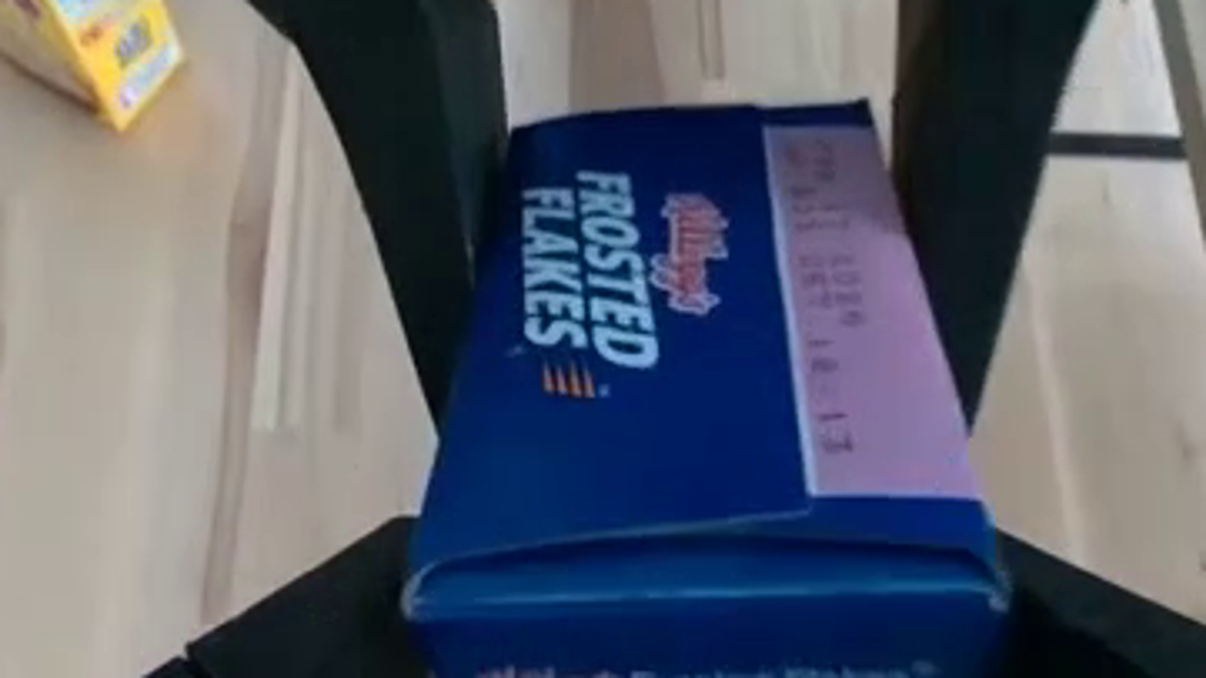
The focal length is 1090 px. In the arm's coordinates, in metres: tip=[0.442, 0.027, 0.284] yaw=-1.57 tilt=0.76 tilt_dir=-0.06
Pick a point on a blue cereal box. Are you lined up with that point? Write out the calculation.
Blue cereal box: pixel (706, 592)
Going straight down, the gripper lands at: (692, 555)
Error right in the picture ≈ -0.004 m
Error up in the picture ≈ -0.010 m
Picture right, in the arm's axes = (cos(yaw), sin(yaw)) = (cos(-1.57), sin(-1.57)) = (0.001, -1.000)
Picture up, in the arm's axes = (-sin(yaw), cos(yaw)) = (1.000, 0.001)
Move = error right × picture right + error up × picture up = -0.004 × (0.001, -1.000) + (-0.010) × (1.000, 0.001) = (-0.010, 0.004) m
Target = tip + move = (0.442, 0.027) + (-0.010, 0.004) = (0.432, 0.031) m
Length of the move = √((-0.010)² + 0.004²) = 0.011 m
Lined up (within 0.02 m)? 0.011 < 0.02, so yes
